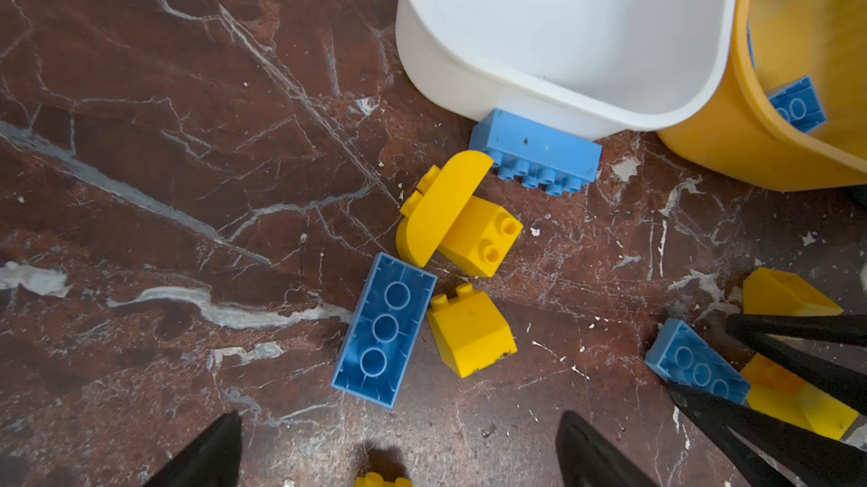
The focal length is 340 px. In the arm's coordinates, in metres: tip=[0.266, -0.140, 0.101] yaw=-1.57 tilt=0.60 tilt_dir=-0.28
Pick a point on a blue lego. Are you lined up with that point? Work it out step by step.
Blue lego: at (394, 299)
Going straight down, the gripper lands at: (366, 370)
Offset right in the picture: about 0.014 m
Offset up in the picture: about 0.031 m
Picture right, in the arm's axes = (cos(yaw), sin(yaw)) = (cos(-1.57), sin(-1.57)) = (0.001, -1.000)
Picture up, in the arm's axes = (-sin(yaw), cos(yaw)) = (1.000, 0.001)
Move = offset right * picture right + offset up * picture up = 0.014 * (0.001, -1.000) + 0.031 * (1.000, 0.001) = (0.031, -0.014) m
Goal = tip + move = (0.266, -0.140) + (0.031, -0.014) = (0.297, -0.154) m
Distance to move = sqrt(0.031^2 + (-0.014)^2) = 0.034 m
Lined up (within 0.02 m)? 0.034 >= 0.02, so no
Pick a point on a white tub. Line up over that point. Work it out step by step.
White tub: at (572, 33)
Going straight down, the gripper lands at: (366, 370)
Offset right in the picture: about 0.134 m
Offset up in the picture: about 0.189 m
Picture right, in the arm's axes = (cos(yaw), sin(yaw)) = (cos(-1.57), sin(-1.57)) = (0.001, -1.000)
Picture up, in the arm's axes = (-sin(yaw), cos(yaw)) = (1.000, 0.001)
Move = offset right * picture right + offset up * picture up = 0.134 * (0.001, -1.000) + 0.189 * (1.000, 0.001) = (0.189, -0.134) m
Goal = tip + move = (0.266, -0.140) + (0.189, -0.134) = (0.455, -0.274) m
Distance to move = sqrt(0.189^2 + (-0.134)^2) = 0.232 m
Lined up before the move (within 0.02 m)? 0.232 >= 0.02, so no
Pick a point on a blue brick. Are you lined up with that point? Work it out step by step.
Blue brick: at (683, 360)
Going straight down, the gripper lands at: (366, 370)
Offset right in the picture: about 0.196 m
Offset up in the picture: about -0.006 m, after correcting for the viewing angle (in raw pixels, the point is above the landing spot)
Picture right, in the arm's axes = (cos(yaw), sin(yaw)) = (cos(-1.57), sin(-1.57)) = (0.001, -1.000)
Picture up, in the arm's axes = (-sin(yaw), cos(yaw)) = (1.000, 0.001)
Move = offset right * picture right + offset up * picture up = 0.196 * (0.001, -1.000) + (-0.006) * (1.000, 0.001) = (-0.006, -0.196) m
Goal = tip + move = (0.266, -0.140) + (-0.006, -0.196) = (0.260, -0.336) m
Distance to move = sqrt((-0.006)^2 + (-0.196)^2) = 0.196 m
Lined up (within 0.02 m)? 0.196 >= 0.02, so no
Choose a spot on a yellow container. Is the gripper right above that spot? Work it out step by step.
Yellow container: at (794, 50)
Going straight down, the gripper lands at: (366, 370)
Offset right in the picture: about 0.317 m
Offset up in the picture: about 0.198 m
Picture right, in the arm's axes = (cos(yaw), sin(yaw)) = (cos(-1.57), sin(-1.57)) = (0.001, -1.000)
Picture up, in the arm's axes = (-sin(yaw), cos(yaw)) = (1.000, 0.001)
Move = offset right * picture right + offset up * picture up = 0.317 * (0.001, -1.000) + 0.198 * (1.000, 0.001) = (0.198, -0.317) m
Goal = tip + move = (0.266, -0.140) + (0.198, -0.317) = (0.464, -0.457) m
Distance to move = sqrt(0.198^2 + (-0.317)^2) = 0.374 m
Lined up (within 0.02 m)? 0.374 >= 0.02, so no
